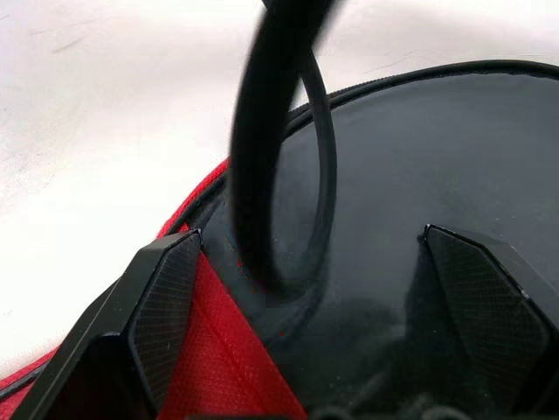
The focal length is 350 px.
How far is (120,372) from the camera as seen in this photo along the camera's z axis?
6.0cm

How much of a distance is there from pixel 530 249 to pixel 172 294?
0.359 feet

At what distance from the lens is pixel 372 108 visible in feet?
0.409

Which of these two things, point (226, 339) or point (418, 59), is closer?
point (226, 339)

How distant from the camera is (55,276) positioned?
0.109m

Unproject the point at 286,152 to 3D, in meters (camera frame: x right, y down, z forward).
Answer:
(0.004, -0.018, 0.112)

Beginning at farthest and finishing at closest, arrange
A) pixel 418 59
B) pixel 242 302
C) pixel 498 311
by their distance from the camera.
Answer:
pixel 418 59
pixel 242 302
pixel 498 311

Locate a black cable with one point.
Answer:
(279,131)

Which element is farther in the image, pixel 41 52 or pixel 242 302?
pixel 41 52

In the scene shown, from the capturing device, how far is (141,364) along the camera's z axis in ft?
0.200

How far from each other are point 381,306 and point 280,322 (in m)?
0.028

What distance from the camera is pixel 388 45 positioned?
0.182m

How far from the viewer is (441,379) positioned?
82 millimetres

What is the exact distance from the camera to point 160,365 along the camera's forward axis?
6.8 centimetres

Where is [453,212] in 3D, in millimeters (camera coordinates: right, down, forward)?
(58, 1, 110)

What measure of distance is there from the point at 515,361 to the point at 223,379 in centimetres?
6.1

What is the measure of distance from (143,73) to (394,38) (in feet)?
0.439

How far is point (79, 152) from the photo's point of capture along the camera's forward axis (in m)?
0.142
